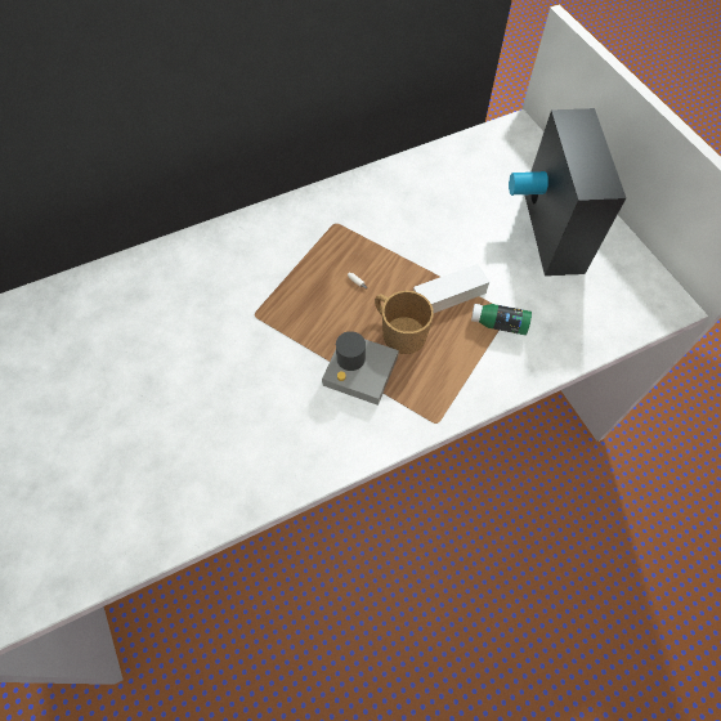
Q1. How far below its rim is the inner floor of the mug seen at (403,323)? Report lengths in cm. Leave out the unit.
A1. 7.0

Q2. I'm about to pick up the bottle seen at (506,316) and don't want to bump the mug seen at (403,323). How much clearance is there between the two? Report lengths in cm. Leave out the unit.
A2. 7.5

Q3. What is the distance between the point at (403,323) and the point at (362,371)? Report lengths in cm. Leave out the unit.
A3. 12.8

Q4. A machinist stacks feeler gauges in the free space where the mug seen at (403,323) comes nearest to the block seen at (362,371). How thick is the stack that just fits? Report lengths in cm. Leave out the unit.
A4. 0.6

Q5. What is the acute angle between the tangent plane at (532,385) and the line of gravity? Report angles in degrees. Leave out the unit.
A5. 90

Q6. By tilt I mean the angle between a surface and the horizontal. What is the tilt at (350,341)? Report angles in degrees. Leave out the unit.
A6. 0

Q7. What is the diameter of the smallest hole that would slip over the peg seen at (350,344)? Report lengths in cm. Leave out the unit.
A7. 4.7

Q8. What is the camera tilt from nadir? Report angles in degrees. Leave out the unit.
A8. 28

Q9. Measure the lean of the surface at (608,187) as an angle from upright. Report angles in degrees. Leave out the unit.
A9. 90

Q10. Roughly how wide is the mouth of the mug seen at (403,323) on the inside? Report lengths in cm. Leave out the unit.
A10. 7.6

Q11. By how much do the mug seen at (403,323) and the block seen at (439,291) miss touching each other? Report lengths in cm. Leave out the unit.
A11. 0.9

